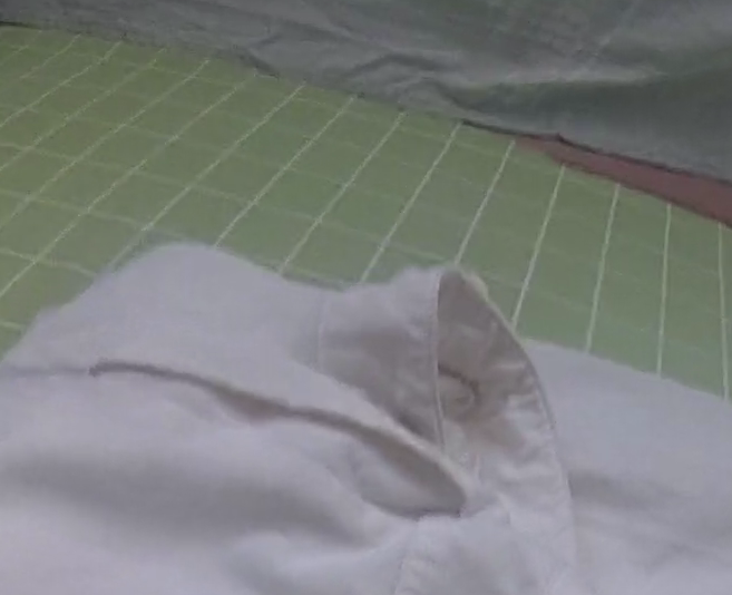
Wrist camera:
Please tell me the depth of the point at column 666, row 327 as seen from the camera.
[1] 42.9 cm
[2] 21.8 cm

1

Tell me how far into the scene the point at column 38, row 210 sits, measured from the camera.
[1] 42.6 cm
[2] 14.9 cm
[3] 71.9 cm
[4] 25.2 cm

1

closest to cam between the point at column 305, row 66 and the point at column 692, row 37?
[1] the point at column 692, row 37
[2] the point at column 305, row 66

1

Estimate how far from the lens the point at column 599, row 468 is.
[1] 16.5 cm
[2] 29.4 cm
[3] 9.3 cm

2

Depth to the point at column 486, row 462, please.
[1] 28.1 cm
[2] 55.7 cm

1

